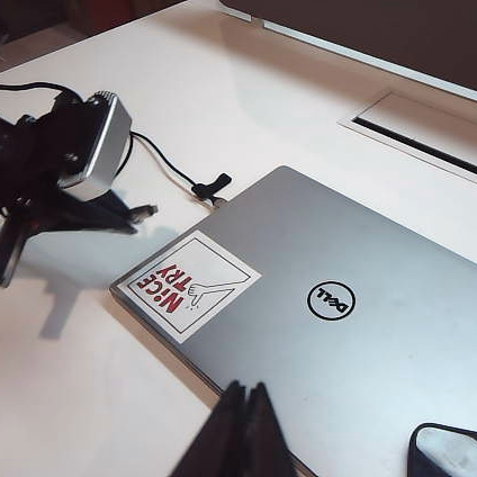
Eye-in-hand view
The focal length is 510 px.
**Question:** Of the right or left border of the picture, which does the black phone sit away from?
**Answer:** Left.

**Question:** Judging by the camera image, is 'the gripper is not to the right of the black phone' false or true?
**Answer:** True.

